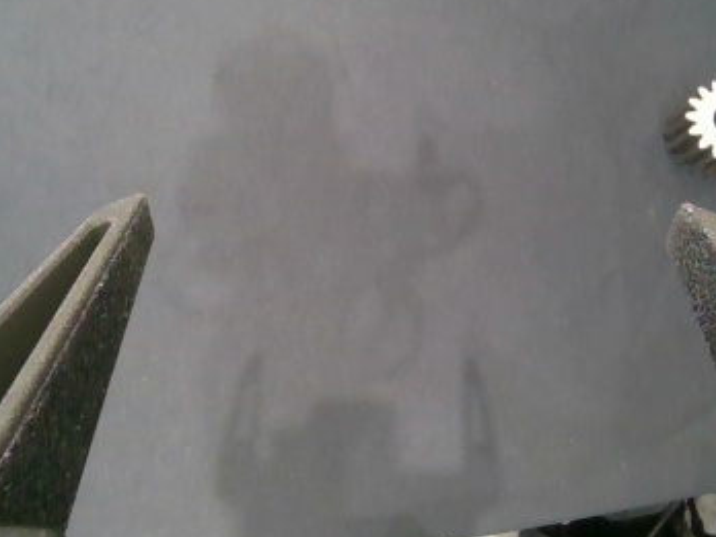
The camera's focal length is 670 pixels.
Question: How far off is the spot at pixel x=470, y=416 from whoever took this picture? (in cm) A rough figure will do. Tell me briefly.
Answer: Along the camera's viewing axis, the spot at pixel x=470, y=416 is 33 centimetres out.

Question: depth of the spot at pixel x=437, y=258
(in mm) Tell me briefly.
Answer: Seen from the camera, the spot at pixel x=437, y=258 lies at a depth of 344 millimetres.

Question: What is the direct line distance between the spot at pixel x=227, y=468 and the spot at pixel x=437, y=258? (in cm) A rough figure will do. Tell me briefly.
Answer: The spot at pixel x=227, y=468 and the spot at pixel x=437, y=258 are 15 centimetres apart.

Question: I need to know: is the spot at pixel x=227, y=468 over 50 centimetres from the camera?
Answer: No

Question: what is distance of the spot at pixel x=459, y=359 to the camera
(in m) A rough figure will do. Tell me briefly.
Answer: In camera coordinates, the spot at pixel x=459, y=359 has a depth of 0.34 metres.

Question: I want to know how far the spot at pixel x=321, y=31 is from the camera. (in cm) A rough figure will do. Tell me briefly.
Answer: Relative to the camera, the spot at pixel x=321, y=31 sits at a depth of 36 centimetres.

